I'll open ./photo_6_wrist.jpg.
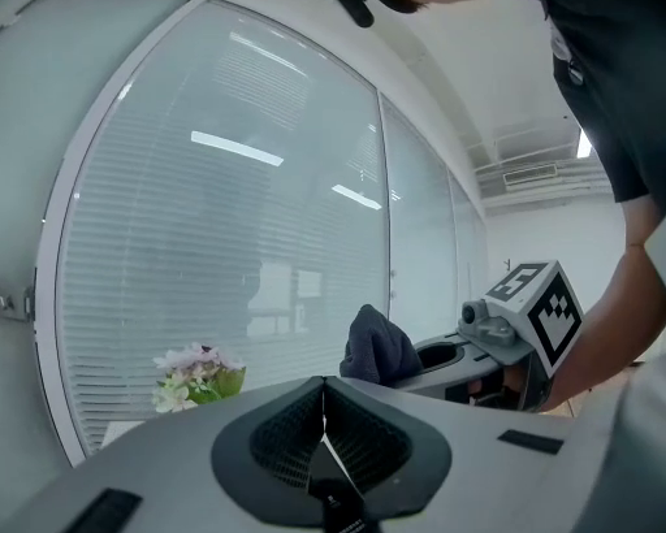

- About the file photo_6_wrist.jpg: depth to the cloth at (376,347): 14.1cm
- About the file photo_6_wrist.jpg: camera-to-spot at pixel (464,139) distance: 240.1cm
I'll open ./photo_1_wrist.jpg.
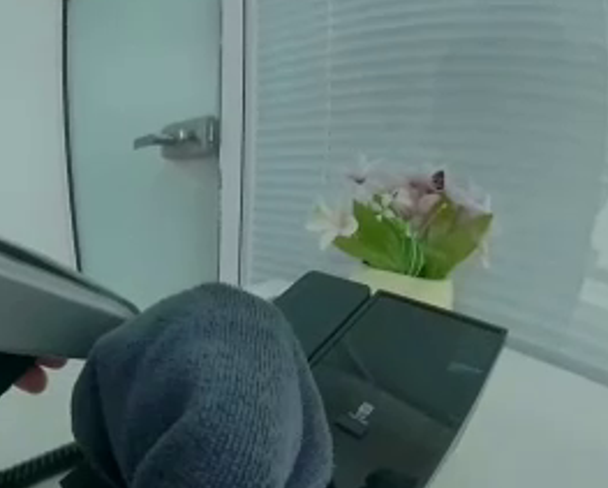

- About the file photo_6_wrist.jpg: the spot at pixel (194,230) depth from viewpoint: 40.3cm
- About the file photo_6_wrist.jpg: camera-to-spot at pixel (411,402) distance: 6.9cm
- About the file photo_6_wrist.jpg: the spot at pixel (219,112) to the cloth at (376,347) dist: 68.8cm
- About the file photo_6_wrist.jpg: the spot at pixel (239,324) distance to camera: 46.0cm
